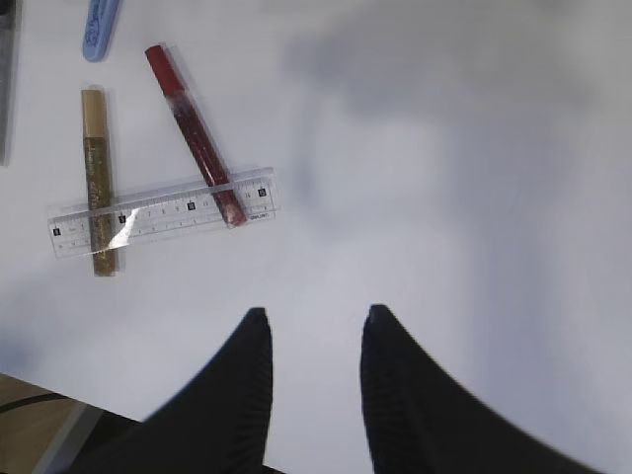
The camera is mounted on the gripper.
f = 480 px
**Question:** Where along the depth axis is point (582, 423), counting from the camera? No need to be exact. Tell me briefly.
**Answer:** Close to 320 millimetres.

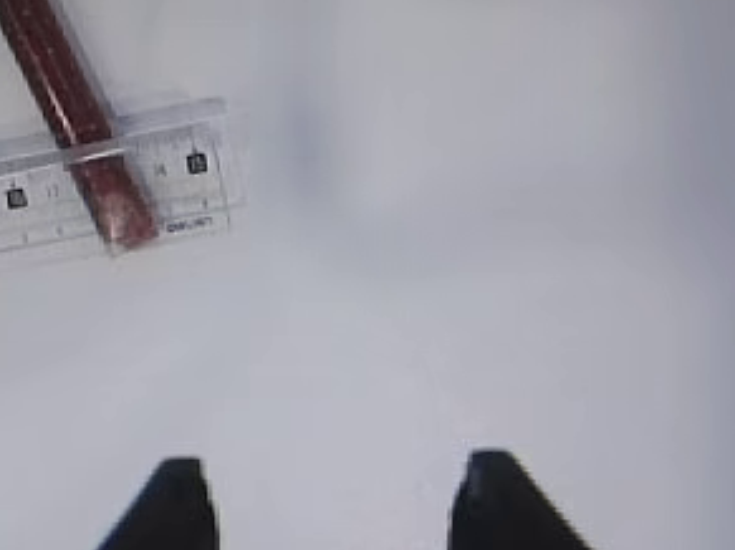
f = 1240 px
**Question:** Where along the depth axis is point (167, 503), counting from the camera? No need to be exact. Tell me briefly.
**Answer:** Close to 104 millimetres.

